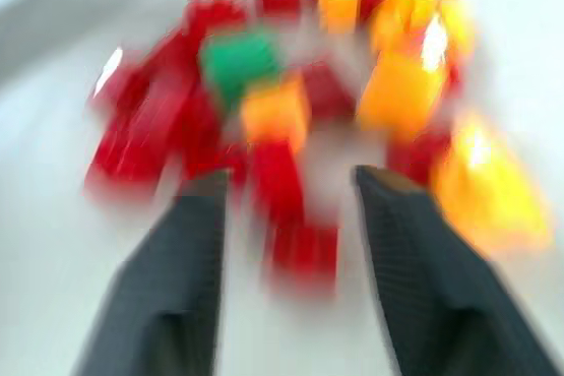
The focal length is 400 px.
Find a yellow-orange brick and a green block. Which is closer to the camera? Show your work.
Yellow-orange brick: pixel (275, 112), depth: about 19.1 cm
Green block: pixel (235, 60), depth: about 21.2 cm
Depths: 19.1 < 21.2
Closer: yellow-orange brick
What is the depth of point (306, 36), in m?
0.263
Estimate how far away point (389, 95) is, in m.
0.191
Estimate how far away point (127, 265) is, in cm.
6.8
